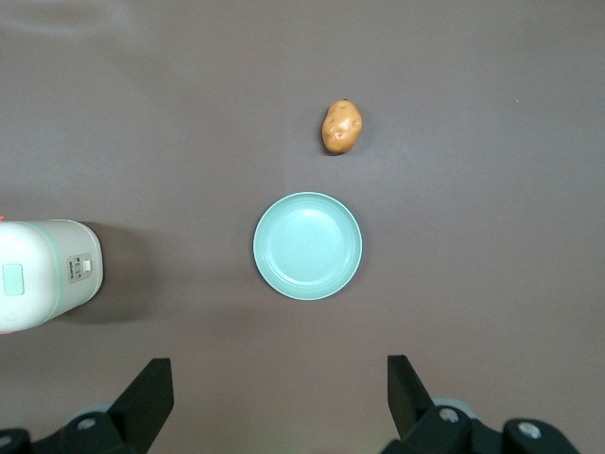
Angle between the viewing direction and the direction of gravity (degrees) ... 3
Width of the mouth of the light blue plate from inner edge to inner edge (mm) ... 183
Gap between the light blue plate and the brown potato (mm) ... 75
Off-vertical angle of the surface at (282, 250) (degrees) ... 89
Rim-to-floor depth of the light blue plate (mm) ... 13
